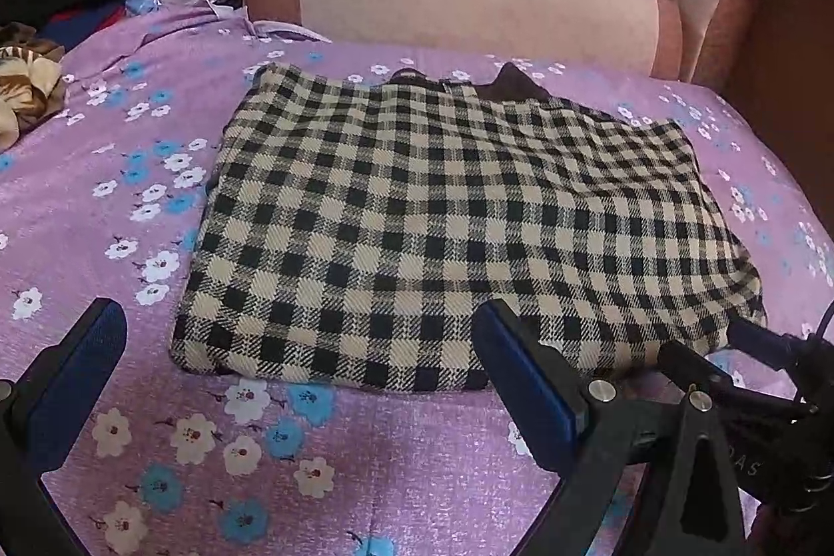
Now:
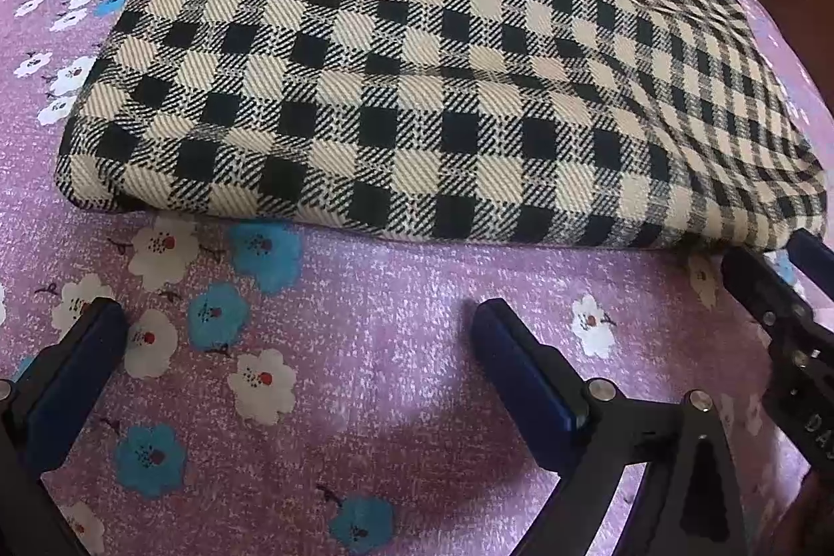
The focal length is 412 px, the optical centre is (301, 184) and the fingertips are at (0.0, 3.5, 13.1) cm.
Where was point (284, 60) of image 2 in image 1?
[322, 283]
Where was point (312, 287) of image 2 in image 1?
[340, 421]
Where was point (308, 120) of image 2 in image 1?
[338, 322]
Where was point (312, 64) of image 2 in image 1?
[340, 285]
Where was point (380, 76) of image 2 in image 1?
[383, 292]
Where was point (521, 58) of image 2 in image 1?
[480, 265]
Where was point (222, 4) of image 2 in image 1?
[278, 236]
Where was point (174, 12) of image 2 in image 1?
[243, 237]
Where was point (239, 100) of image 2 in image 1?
[293, 307]
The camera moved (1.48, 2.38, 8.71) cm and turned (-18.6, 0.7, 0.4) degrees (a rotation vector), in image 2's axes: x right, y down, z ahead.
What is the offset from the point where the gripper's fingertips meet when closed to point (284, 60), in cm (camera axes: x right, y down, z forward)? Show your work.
In image 1: (322, 283)
Lens distortion: too large to triangulate
Depth by eye ≈ 14.1 cm
Right of the camera ≈ -0.6 cm
Down from the camera ≈ -4.4 cm
From the fingertips = (right, down, depth) − fingertips = (-0.6, -4.4, 14.1) − (0.0, 3.5, 13.1) = (-0.6, -7.9, 1.0) cm
If I closed now, would that point be between the fingertips? no
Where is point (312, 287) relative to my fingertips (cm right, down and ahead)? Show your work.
In image 1: (340, 421)
Lens distortion: too large to triangulate
Depth by eye ≈ 11.8 cm
Right of the camera = (x − centre x) × depth / focal length = (312 − 301) × 11.8 / 412 = 0.3 cm
Down from the camera = (y − centre y) × depth / focal length = (287 − 184) × 11.8 / 412 = 3.0 cm
From the fingertips = (right, down, depth) − fingertips = (0.3, 3.0, 11.8) − (0.0, 3.5, 13.1) = (0.3, -0.5, -1.3) cm
If I closed now, would that point be between the fingertips? yes
